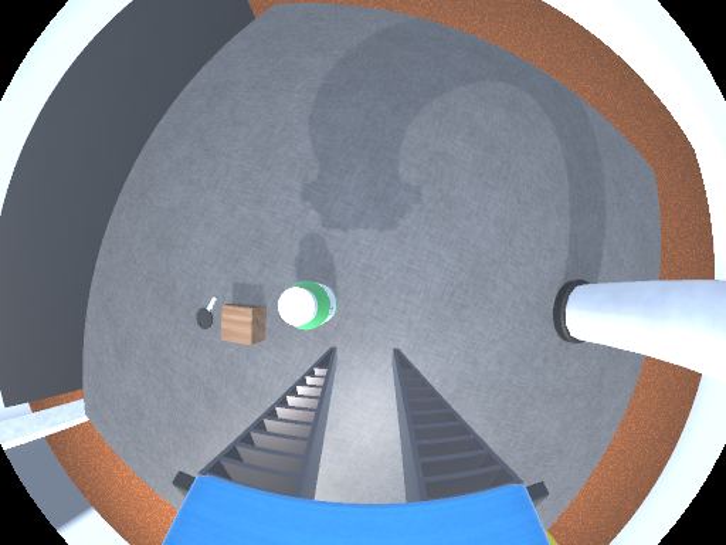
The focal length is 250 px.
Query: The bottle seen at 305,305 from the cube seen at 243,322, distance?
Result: Roughly 3.9 in
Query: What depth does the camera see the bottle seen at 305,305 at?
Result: Roughly 7.4 in
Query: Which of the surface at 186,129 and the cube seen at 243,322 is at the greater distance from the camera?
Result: The surface at 186,129
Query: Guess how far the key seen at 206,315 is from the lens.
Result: Roughly 10.9 in
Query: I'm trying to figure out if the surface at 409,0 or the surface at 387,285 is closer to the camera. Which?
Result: The surface at 387,285
